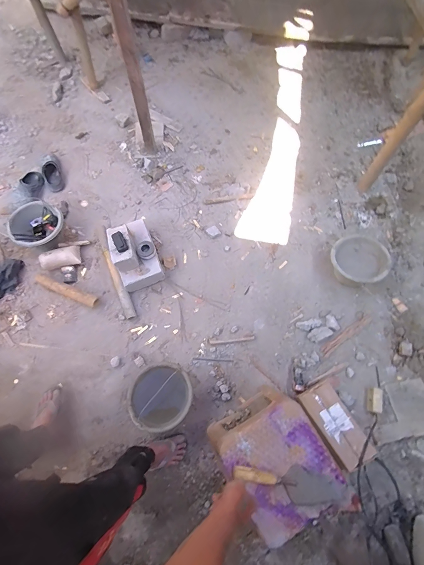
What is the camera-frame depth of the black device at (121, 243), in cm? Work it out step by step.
Edges: (115, 232), (124, 252)
Physical span parallel to the image plane ~ 10.0 cm
Span in the image = sqrt((124 - 115)**2 + (252 - 232)**2) = 22 px
Focal length ~ 290 px
Depth = focal length * physical span / span in the image = 290 * 10.0 / 22 = 131.8 cm
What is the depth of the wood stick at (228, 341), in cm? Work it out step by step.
Edges: (208, 342), (255, 338)
Physical span parallel to the image plane ~ 21.8 cm
Span in the image = sqrt((255 - 208)**2 + (342 - 338)**2) = 47 px
Depth = focal length * physical span / span in the image = 290 * 21.8 / 47 = 134.5 cm
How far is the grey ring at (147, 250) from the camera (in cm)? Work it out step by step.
Edges: (146, 240), (146, 260)
Physical span parallel to the image plane ~ 9.4 cm
Span in the image = 260 - 240 = 20 px
Depth = focal length * physical span / span in the image = 290 * 9.4 / 20 = 136.3 cm
